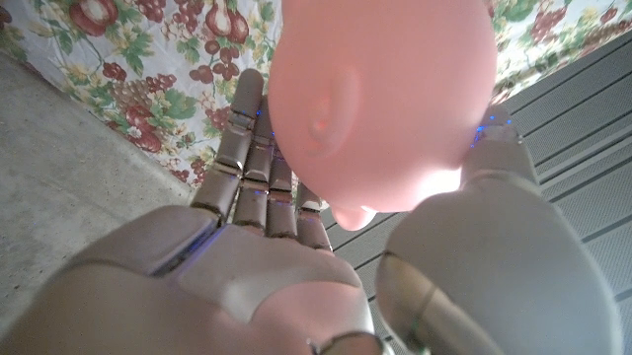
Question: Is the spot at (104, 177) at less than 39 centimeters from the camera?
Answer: no

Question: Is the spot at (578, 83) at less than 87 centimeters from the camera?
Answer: no

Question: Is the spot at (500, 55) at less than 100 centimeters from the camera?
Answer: yes

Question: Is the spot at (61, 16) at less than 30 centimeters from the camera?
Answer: no

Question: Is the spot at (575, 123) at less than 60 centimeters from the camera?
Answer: no

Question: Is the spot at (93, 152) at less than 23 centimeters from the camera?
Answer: no

